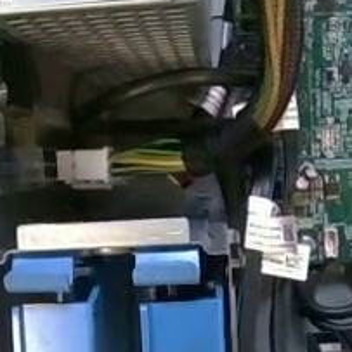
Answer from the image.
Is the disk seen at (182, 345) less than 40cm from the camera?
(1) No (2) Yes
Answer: (2)
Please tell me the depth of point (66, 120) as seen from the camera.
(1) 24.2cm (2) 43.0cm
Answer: (1)
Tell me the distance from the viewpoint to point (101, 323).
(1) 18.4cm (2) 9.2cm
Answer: (1)
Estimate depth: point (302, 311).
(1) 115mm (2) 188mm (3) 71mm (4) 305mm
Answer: (4)
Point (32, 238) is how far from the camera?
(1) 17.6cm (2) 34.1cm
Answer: (1)
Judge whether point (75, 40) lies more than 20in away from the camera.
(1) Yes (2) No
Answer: (2)
